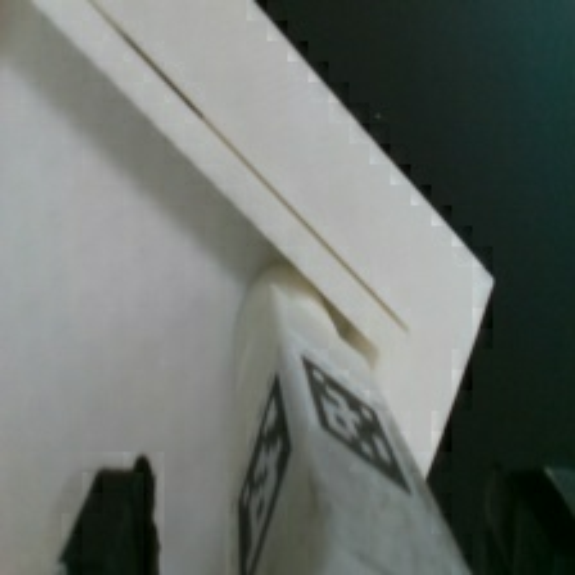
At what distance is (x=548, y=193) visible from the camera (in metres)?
0.154

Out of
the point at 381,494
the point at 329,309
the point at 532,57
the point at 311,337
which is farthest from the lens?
the point at 532,57

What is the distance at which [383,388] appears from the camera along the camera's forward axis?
0.399ft

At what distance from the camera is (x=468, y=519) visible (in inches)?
6.63

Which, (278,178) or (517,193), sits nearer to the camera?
(278,178)

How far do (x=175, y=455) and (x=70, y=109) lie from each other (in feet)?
0.233

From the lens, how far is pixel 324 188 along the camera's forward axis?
0.110 meters

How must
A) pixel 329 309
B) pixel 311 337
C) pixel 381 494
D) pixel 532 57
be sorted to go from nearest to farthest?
pixel 381 494, pixel 311 337, pixel 329 309, pixel 532 57

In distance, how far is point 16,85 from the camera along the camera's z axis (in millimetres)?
119

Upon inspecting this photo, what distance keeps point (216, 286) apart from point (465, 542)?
0.120 metres

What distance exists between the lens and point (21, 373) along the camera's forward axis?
5.12 inches

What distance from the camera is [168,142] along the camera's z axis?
12.7cm

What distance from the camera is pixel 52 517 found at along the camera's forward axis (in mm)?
138

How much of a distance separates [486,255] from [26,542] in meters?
0.173

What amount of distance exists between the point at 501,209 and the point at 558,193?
0.024m

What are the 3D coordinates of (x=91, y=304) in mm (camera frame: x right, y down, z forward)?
(-64, 4, 130)

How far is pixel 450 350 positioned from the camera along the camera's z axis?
0.123 metres

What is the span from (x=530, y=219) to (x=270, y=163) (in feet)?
0.351

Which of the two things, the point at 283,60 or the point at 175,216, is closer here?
the point at 283,60

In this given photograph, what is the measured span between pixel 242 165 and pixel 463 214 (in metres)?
0.088

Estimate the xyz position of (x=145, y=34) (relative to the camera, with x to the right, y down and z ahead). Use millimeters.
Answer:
(-36, -34, 99)

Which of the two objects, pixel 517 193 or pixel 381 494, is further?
pixel 517 193

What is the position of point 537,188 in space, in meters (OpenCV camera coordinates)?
(0.093, -0.020, 0.153)
